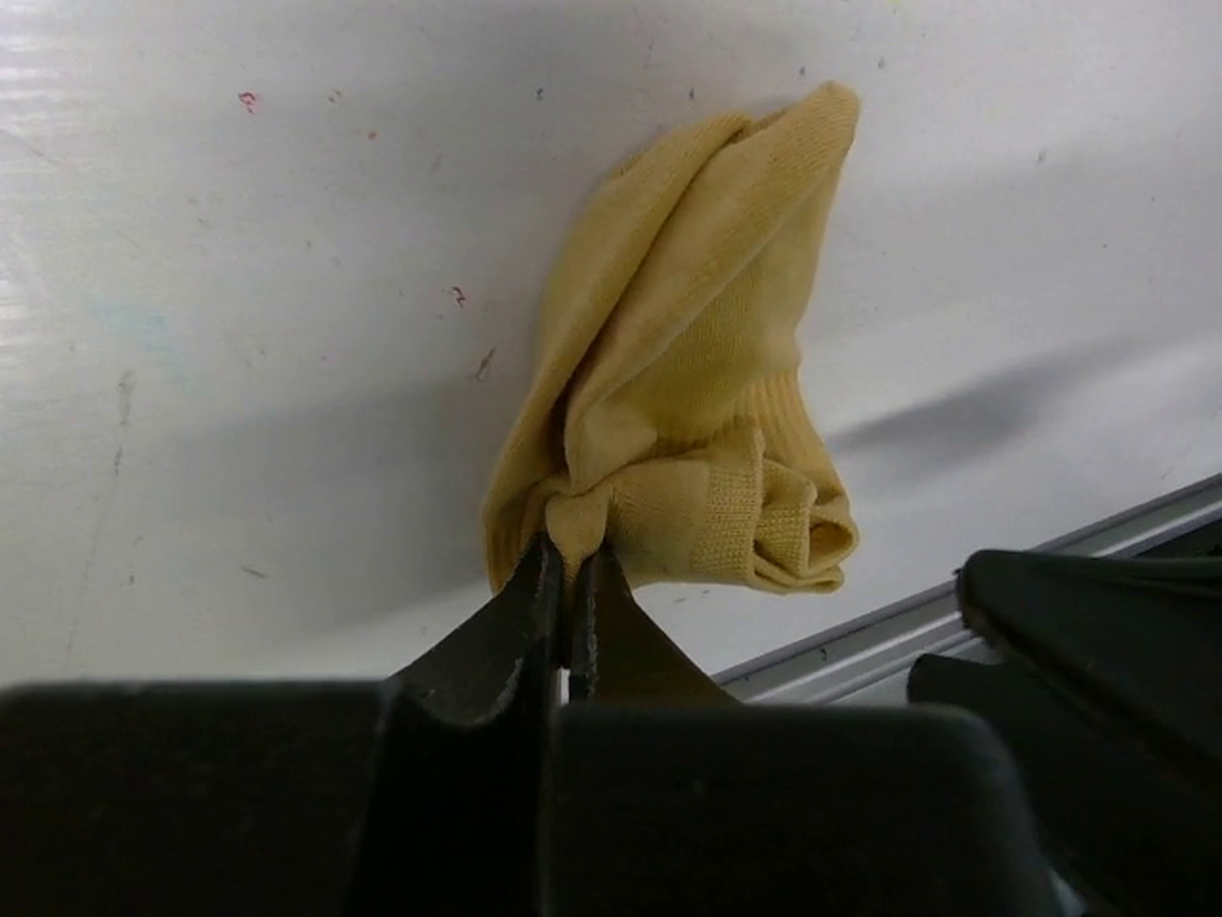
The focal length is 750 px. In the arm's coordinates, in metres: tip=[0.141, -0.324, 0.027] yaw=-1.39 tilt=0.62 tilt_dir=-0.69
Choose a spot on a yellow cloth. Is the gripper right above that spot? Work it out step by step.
Yellow cloth: pixel (663, 440)
Where the gripper would land: (542, 509)
Error right in the picture ≈ 0.019 m
Error up in the picture ≈ 0.020 m
Picture right, in the arm's axes = (cos(yaw), sin(yaw)) = (cos(-1.39), sin(-1.39)) = (0.180, -0.984)
Picture up, in the arm's axes = (-sin(yaw), cos(yaw)) = (0.984, 0.180)
Move = error right × picture right + error up × picture up = 0.019 × (0.180, -0.984) + 0.020 × (0.984, 0.180) = (0.023, -0.015) m
Target = tip + move = (0.141, -0.324) + (0.023, -0.015) = (0.164, -0.339) m
Length of the move = √(0.023² + (-0.015)²) = 0.027 m
Lined up (within 0.02 m)? 0.027 ≥ 0.02, so no
